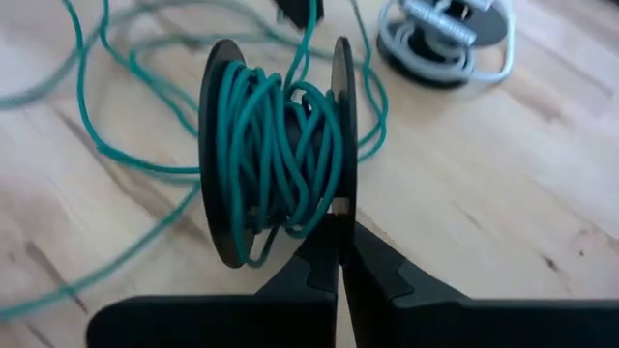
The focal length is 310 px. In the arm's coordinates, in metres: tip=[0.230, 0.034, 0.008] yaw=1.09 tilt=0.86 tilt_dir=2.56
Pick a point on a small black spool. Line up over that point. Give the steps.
Small black spool: pixel (276, 145)
Where the gripper would land: (341, 228)
Gap right in the image ~ -0.024 m
Gap up in the image ~ 0.016 m
Image right, in the arm's axes = (cos(yaw), sin(yaw)) = (cos(1.09), sin(1.09)) = (0.462, 0.887)
Image up, in the arm's axes = (-sin(yaw), cos(yaw)) = (-0.887, 0.462)
Move = gap right * image right + gap up * image up = -0.024 * (0.462, 0.887) + 0.016 * (-0.887, 0.462) = (-0.025, -0.014) m
Target = tip + move = (0.230, 0.034) + (-0.025, -0.014) = (0.205, 0.020) m
Length of the move = sqrt((-0.025)**2 + (-0.014)**2) = 0.029 m
Lined up before the move (within 0.02 m)? 0.029 >= 0.02, so no
